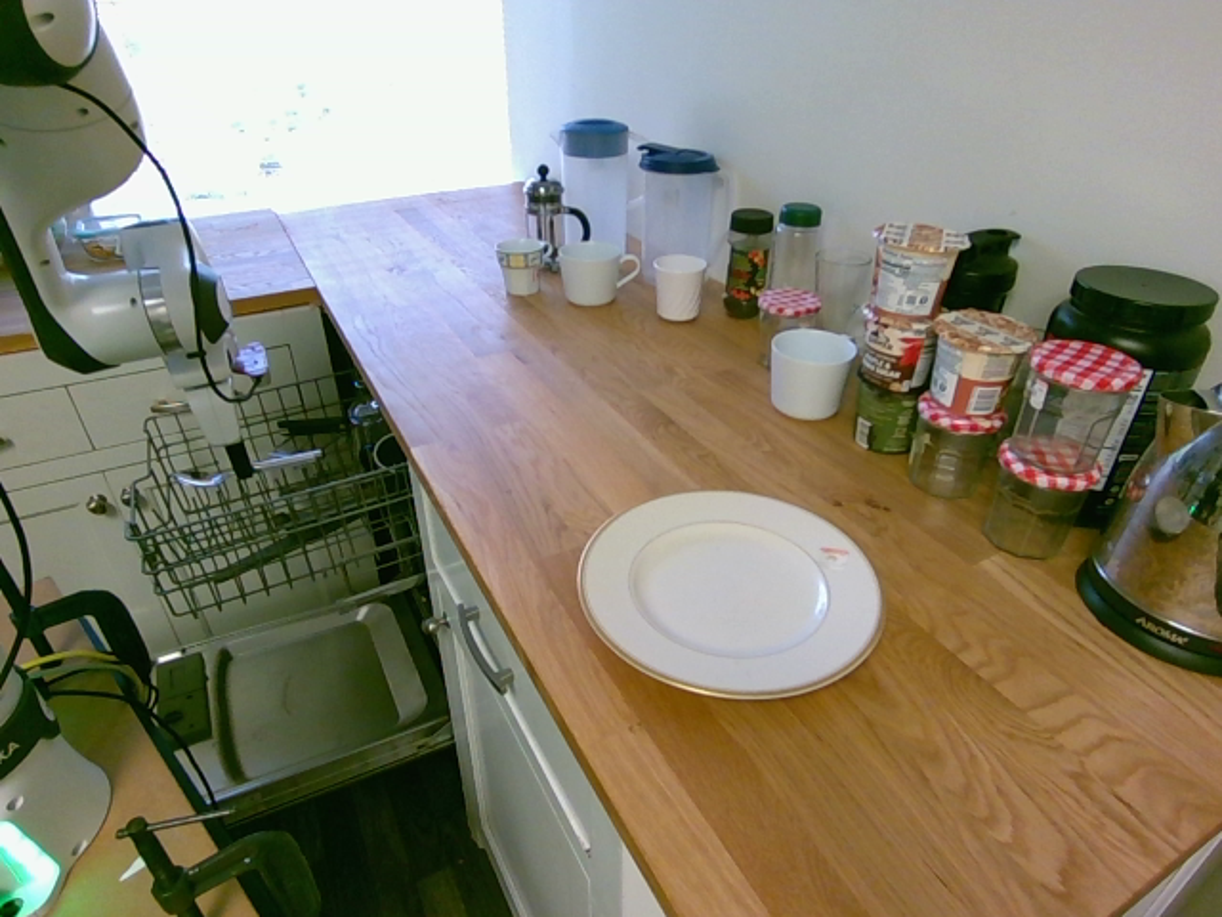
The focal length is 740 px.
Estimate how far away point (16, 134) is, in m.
0.587
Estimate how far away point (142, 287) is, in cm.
78.2
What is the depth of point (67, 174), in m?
0.622
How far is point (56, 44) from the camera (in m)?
0.476
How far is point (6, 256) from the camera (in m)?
0.686
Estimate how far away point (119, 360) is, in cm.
80.2
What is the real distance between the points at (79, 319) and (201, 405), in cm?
15.8
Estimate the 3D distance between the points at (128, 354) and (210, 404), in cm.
11.0
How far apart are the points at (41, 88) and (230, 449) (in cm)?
52.4
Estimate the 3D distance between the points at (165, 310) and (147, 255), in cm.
8.0
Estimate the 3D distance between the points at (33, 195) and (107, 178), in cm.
6.2
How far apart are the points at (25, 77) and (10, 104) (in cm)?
12.2
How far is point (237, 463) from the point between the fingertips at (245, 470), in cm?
2.6
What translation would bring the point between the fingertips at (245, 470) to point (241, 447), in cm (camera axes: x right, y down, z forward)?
1.2, -3.2, -3.6
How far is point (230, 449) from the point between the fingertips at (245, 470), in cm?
5.1
